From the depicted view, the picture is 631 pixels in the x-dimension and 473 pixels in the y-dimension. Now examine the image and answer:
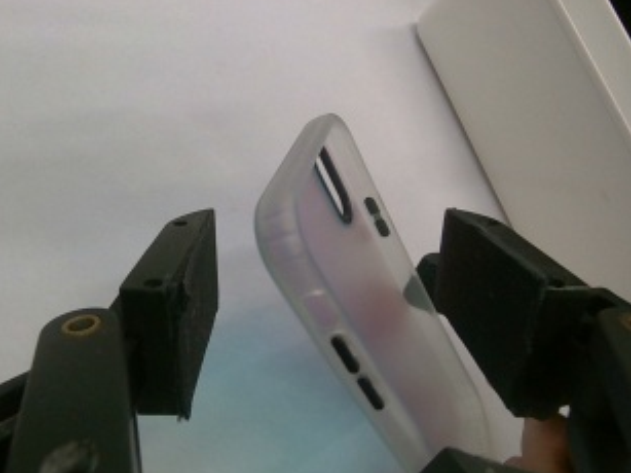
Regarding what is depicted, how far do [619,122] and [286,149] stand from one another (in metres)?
0.20

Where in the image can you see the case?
[331,288]

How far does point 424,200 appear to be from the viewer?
295 mm

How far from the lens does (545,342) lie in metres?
0.08

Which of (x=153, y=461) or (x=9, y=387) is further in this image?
(x=153, y=461)

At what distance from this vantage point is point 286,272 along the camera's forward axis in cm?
9.8

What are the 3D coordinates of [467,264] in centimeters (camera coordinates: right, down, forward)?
(3.6, 0.7, 10.9)

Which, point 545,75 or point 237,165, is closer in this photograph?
point 237,165

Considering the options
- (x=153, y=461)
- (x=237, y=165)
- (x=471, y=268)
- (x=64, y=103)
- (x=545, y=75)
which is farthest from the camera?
(x=545, y=75)

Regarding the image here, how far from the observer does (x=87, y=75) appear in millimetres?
191

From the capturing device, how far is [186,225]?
94 millimetres

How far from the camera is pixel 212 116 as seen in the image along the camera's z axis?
0.729 feet

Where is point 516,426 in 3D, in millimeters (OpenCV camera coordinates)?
(119, 113, 272)

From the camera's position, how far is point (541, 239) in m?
0.32

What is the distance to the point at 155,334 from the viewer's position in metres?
0.07

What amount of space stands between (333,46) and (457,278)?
227 mm

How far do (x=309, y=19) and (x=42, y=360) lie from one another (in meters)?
0.28

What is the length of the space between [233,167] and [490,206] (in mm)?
204
